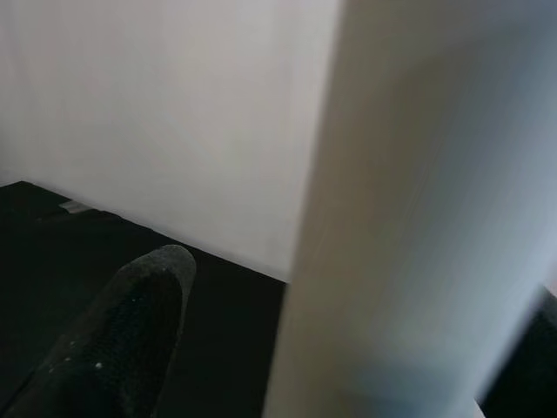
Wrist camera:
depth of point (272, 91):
440 mm.
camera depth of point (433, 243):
70 mm.
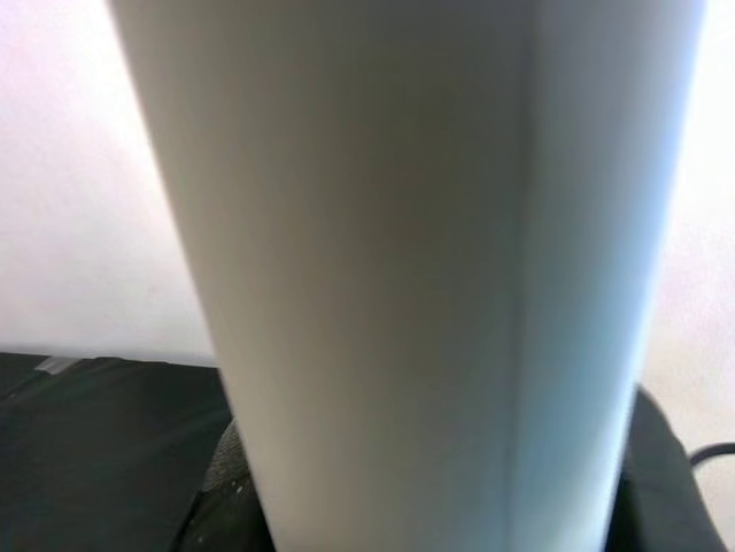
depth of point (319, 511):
63 mm.
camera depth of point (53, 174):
558 mm.
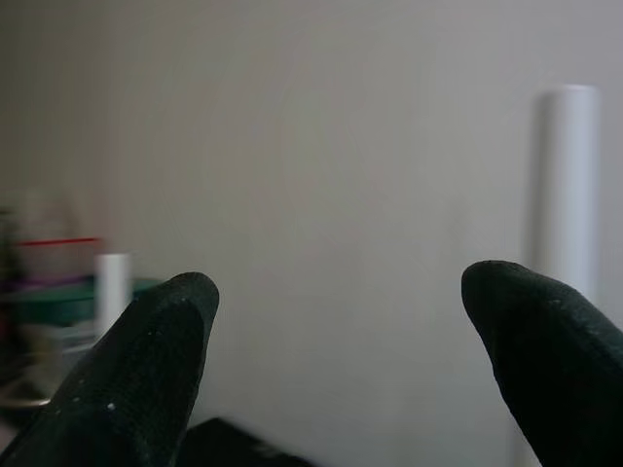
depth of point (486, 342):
89 mm.
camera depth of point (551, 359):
67 mm.
